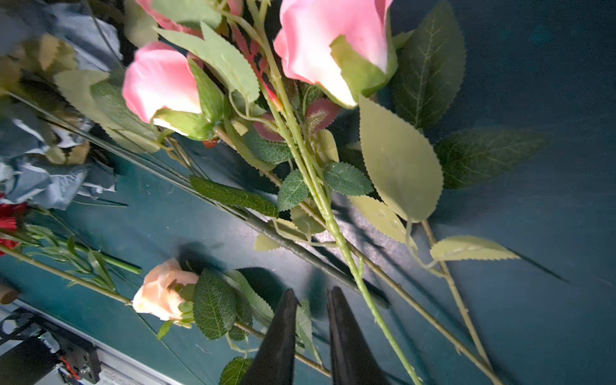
Compared with the spot now at the image centre, does the pink rose at (155, 300) slip out of the picture earlier or later when the camera turns left?
a: earlier
b: later
Answer: b
If y counts upward from the bottom of the image, does min(y of the pink flower at (159, 86), y of the pink rose at (155, 300)) equal the y of the pink flower at (159, 86)?
a: no
b: yes
Answer: a
